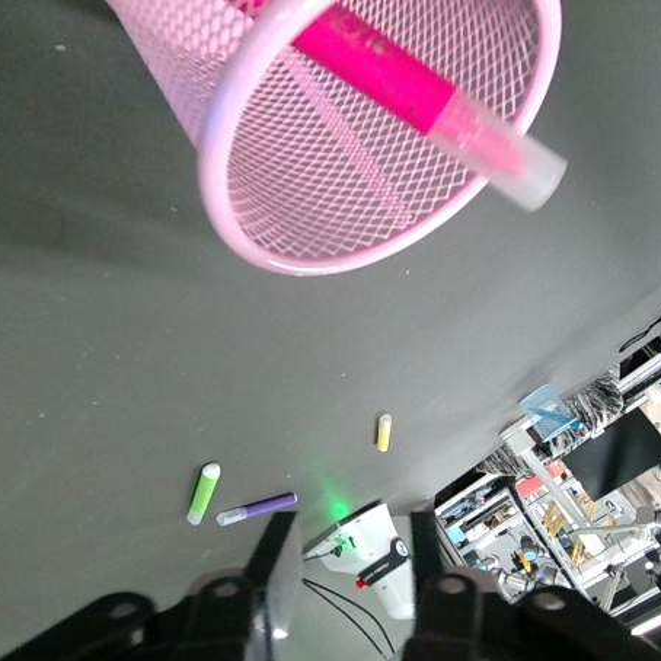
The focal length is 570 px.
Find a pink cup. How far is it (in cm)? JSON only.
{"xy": [344, 160], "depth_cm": 17.5}
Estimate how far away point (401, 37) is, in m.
0.17
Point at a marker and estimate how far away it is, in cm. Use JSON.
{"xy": [388, 74], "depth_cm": 13.4}
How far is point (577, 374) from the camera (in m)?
1.30
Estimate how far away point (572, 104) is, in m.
0.34
